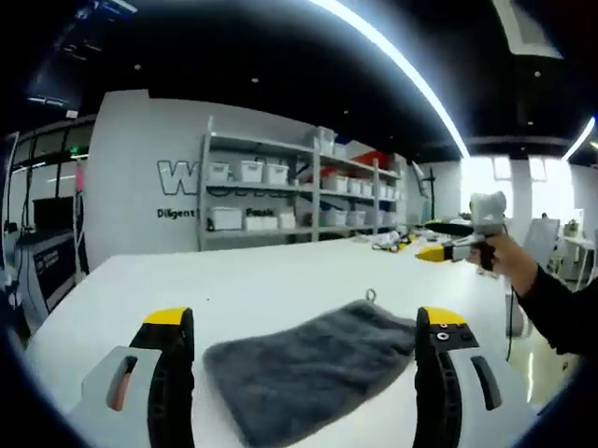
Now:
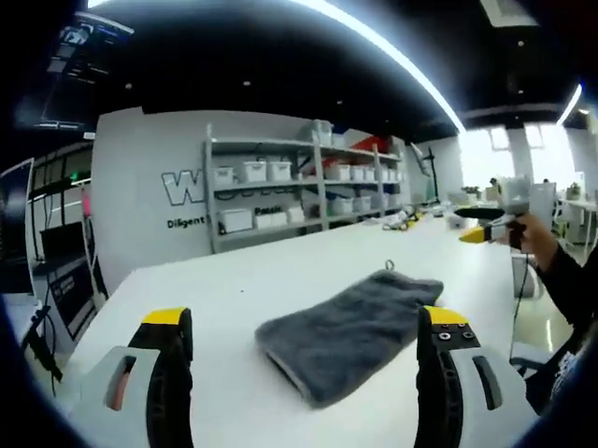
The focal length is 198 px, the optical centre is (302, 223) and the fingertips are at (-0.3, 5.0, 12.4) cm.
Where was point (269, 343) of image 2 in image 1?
[215, 369]
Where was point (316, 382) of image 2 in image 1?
[253, 427]
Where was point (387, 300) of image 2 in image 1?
[360, 339]
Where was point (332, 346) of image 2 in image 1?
[282, 388]
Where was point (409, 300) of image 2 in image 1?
[384, 343]
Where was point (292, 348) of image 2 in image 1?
[236, 382]
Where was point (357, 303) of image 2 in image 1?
[324, 339]
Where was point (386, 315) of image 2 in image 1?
[354, 358]
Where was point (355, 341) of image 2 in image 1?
[311, 385]
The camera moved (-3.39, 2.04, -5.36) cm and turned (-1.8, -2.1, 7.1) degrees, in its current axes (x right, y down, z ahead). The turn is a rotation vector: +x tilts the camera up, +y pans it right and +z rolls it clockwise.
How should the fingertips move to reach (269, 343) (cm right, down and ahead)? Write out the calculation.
Same point in image 1: (215, 369)
Lens distortion: too large to triangulate
Estimated depth ~ 24.5 cm
Right of the camera ~ -4.7 cm
Down from the camera ~ 17.3 cm
Offset = (right, down, depth) - fingertips = (-4.7, 17.3, 24.5) - (-0.3, 5.0, 12.4) = (-4.4, 12.3, 12.1) cm
Between the fingers? no
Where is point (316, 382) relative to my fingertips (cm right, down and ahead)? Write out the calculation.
Same point in image 1: (253, 427)
Lens distortion: too large to triangulate
Estimated depth ~ 16.6 cm
Right of the camera ~ 1.6 cm
Down from the camera ~ 17.6 cm
Offset = (right, down, depth) - fingertips = (1.6, 17.6, 16.6) - (-0.3, 5.0, 12.4) = (1.9, 12.6, 4.2) cm
Between the fingers? no
